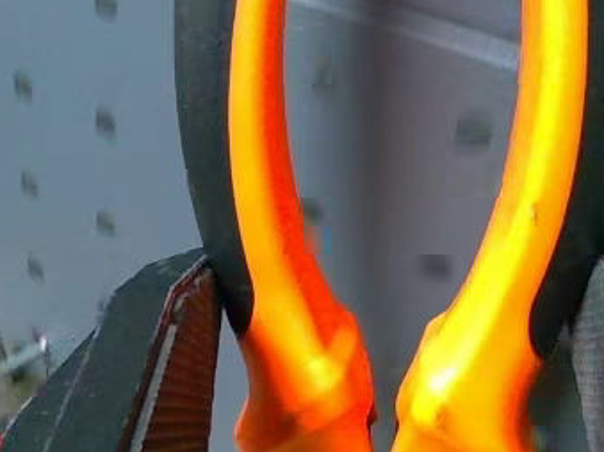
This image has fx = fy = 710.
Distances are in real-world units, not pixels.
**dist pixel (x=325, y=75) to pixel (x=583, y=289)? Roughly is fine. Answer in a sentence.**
The actual distance between pixel (x=325, y=75) and pixel (x=583, y=289) is close to 2 inches.

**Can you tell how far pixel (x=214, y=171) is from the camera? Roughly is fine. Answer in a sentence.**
The depth of pixel (x=214, y=171) is 3 inches.

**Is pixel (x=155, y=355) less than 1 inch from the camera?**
no

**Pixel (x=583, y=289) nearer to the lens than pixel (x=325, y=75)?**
yes

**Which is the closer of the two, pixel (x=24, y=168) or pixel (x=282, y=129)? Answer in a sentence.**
Between pixel (x=24, y=168) and pixel (x=282, y=129), the lens is nearest to pixel (x=282, y=129).

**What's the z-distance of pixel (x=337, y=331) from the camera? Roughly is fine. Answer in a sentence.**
The distance from the camera to pixel (x=337, y=331) is 4 inches.

